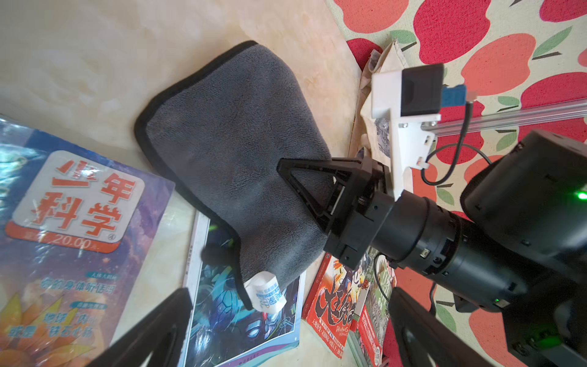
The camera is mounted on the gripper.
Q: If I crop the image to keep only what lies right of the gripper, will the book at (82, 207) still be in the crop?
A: no
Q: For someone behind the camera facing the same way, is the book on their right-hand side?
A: no
